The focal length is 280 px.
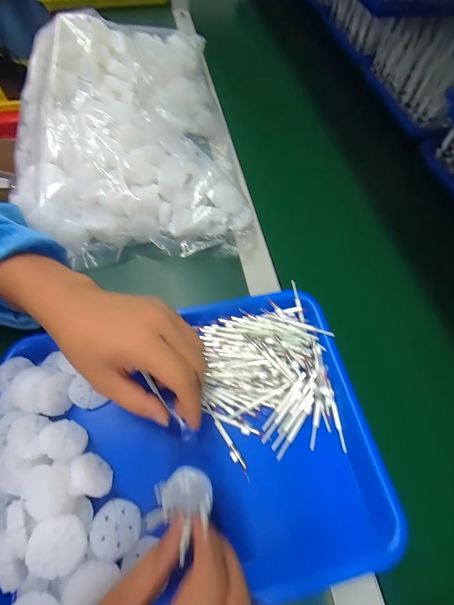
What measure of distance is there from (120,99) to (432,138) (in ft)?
1.72

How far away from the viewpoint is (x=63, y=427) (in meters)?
0.25

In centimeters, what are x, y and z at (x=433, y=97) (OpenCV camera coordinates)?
(35.3, -34.9, 48.0)

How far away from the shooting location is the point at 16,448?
0.23 m

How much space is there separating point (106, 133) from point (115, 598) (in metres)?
0.47

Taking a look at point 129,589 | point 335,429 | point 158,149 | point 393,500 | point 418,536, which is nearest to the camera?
point 129,589

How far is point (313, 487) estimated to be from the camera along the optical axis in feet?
0.83

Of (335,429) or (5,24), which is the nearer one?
(335,429)

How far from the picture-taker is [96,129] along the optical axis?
37.6 cm

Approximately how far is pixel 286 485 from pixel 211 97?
0.55 meters

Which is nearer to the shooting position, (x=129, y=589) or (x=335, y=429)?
(x=129, y=589)

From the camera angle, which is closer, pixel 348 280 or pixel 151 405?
pixel 151 405

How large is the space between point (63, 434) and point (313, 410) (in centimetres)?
23.1

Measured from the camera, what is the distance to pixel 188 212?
361 mm

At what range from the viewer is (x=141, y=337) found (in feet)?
0.70

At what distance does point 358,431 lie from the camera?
26.9 cm

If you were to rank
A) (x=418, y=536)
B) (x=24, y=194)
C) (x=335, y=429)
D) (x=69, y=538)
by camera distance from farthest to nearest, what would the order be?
1. (x=418, y=536)
2. (x=24, y=194)
3. (x=335, y=429)
4. (x=69, y=538)

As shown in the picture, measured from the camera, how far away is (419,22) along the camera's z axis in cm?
60.4

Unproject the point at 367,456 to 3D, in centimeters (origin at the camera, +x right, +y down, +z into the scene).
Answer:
(12.9, 14.2, 25.7)

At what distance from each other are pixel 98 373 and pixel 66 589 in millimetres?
154

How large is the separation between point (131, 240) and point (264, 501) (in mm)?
320

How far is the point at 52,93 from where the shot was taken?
385 mm

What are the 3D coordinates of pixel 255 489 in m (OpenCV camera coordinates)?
(0.025, 0.168, 0.251)
